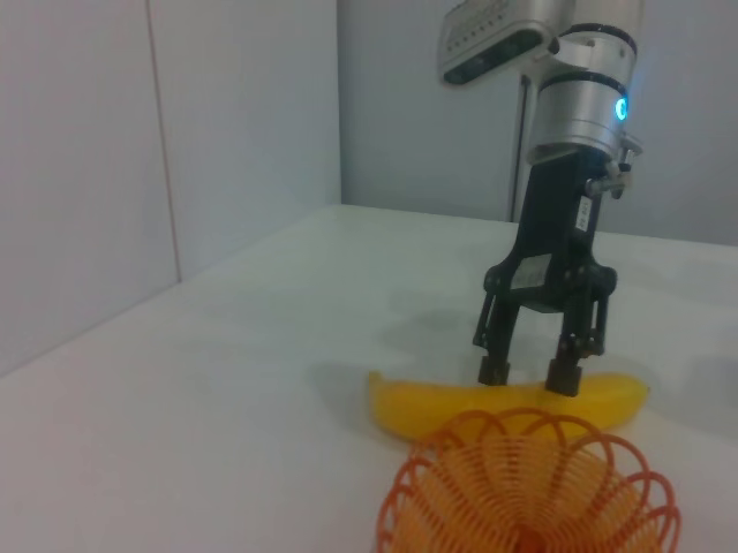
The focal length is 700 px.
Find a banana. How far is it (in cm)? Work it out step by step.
Pixel: (411, 409)
Edge pixels: (371, 406), (640, 407)
Size in pixels = √((640 - 371)² + (407 - 406)²) = 269 px
Real size ≈ 18.8 cm
Distance from the camera = focal length · real size / size in pixels = 700 · 18.8 / 269 = 48.9 cm
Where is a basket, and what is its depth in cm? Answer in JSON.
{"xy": [528, 492], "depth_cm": 37.4}
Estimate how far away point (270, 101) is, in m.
0.884
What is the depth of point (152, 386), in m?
0.559
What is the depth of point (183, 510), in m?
0.421
